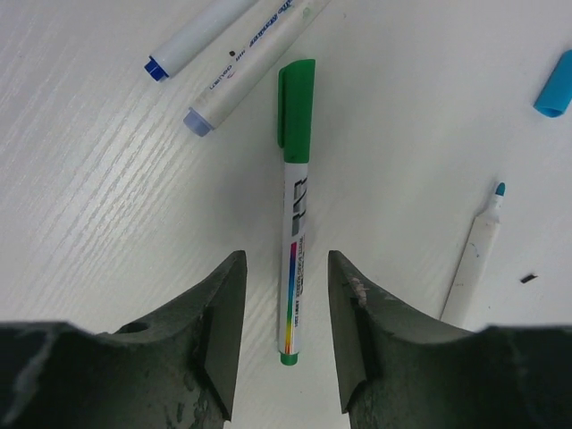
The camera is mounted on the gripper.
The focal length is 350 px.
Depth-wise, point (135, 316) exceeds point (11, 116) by three centimetres.
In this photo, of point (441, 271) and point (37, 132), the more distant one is point (441, 271).
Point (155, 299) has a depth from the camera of sixteen centimetres.
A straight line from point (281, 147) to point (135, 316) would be ten centimetres long.
